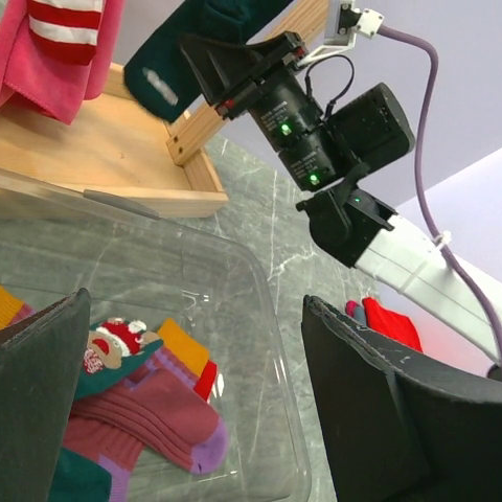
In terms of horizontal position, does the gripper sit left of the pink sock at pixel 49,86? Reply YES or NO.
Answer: NO
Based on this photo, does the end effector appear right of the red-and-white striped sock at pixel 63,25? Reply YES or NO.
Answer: YES
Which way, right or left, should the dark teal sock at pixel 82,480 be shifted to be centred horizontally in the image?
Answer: right
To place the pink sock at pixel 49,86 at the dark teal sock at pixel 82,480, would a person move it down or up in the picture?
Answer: down
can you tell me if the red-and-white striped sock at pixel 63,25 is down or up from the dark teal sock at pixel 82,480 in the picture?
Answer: up
